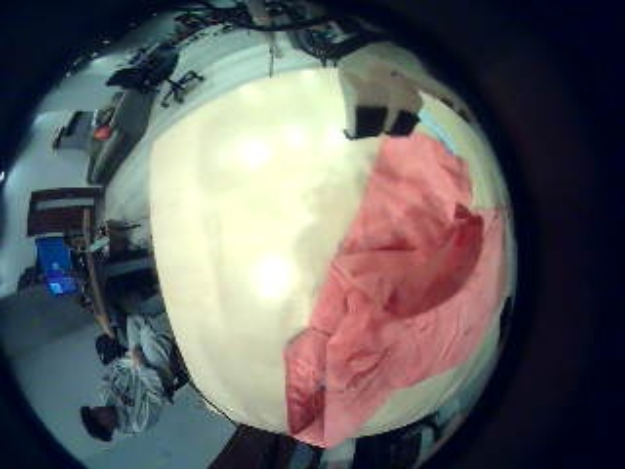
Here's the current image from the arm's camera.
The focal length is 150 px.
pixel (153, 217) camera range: 25.4 cm
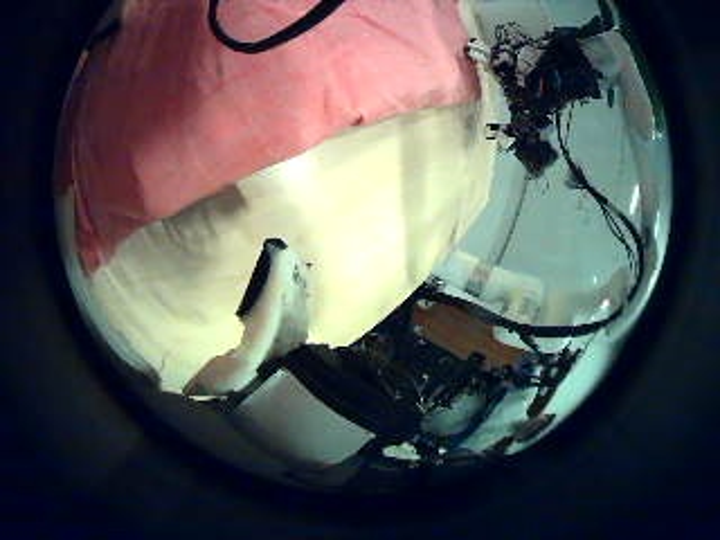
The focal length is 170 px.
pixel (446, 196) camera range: 27.8 cm
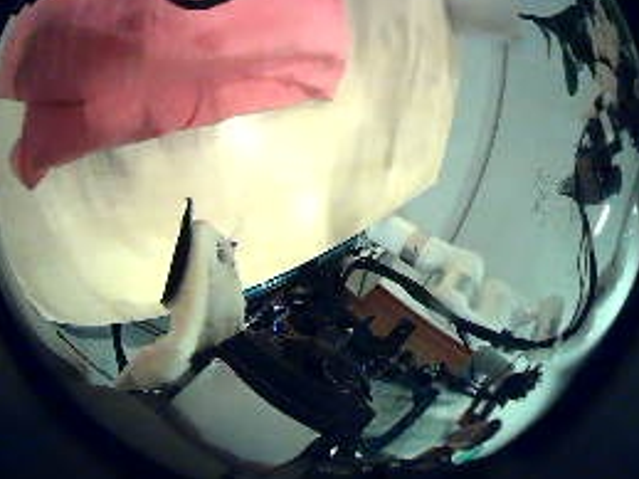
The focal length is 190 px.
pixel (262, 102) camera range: 12.2 cm
